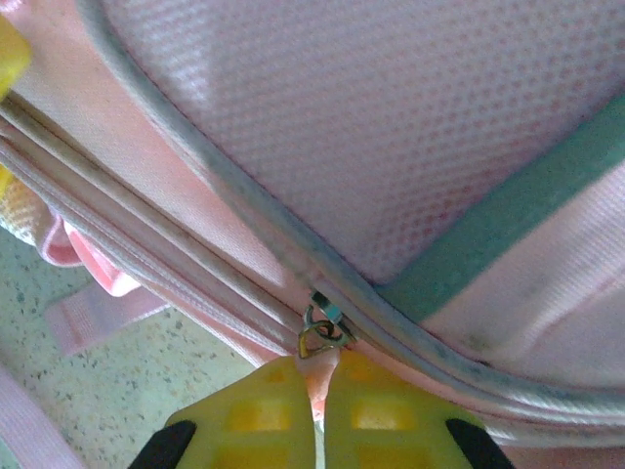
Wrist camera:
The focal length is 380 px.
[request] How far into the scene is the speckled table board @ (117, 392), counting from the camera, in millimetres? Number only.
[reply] 179
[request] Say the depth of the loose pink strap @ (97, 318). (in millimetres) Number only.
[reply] 180
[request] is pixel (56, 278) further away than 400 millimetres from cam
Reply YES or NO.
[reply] NO
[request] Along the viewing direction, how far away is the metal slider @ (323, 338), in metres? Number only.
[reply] 0.087
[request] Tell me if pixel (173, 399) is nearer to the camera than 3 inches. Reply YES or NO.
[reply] NO
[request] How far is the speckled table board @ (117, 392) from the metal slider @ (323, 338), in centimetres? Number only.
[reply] 14.1
